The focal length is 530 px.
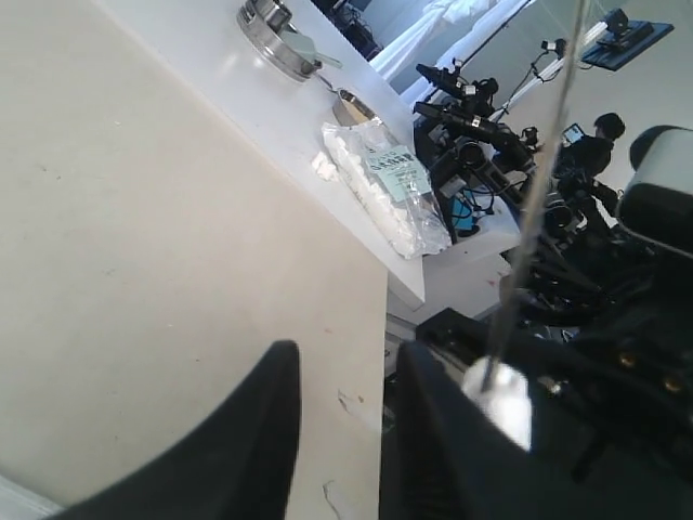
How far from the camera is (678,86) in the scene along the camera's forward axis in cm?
437.6

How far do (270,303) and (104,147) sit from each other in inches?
8.23

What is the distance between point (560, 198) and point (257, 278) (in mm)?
1018

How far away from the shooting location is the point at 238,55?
0.946 m

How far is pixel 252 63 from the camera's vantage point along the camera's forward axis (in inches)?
38.58

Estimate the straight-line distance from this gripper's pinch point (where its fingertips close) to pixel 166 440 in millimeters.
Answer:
262

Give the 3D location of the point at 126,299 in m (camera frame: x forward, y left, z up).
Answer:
(0.388, 0.158, -0.047)

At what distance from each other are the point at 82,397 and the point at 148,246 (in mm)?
155

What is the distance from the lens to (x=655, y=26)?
1.396 m

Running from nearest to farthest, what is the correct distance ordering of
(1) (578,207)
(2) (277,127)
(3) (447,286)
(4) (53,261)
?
(4) (53,261)
(2) (277,127)
(3) (447,286)
(1) (578,207)

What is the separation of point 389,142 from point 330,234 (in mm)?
399

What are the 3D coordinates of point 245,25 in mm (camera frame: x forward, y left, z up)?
(1053, 196, 411)

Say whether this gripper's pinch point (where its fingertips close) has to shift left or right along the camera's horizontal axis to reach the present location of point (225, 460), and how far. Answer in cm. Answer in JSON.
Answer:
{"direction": "left", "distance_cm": 1.7}

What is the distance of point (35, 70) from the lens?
1.628 ft

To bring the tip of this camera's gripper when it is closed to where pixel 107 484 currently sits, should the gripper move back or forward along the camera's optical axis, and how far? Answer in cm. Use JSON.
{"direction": "forward", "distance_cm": 17.3}

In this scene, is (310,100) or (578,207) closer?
(310,100)

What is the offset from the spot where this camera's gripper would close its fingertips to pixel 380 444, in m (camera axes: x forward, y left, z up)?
(0.371, -0.031, -0.160)

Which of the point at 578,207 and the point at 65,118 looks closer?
the point at 65,118

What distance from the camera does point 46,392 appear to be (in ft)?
0.990

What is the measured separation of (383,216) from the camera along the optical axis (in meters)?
0.864

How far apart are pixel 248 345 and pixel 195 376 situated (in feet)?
0.230

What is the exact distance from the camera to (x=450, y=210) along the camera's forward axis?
1.436 m

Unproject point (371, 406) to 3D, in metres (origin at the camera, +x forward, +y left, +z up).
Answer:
(0.520, -0.026, -0.167)

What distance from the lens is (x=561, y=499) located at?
0.062 metres

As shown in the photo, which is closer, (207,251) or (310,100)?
(207,251)

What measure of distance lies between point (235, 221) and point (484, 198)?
3.493 feet

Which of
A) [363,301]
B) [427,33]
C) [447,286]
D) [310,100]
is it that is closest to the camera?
[363,301]
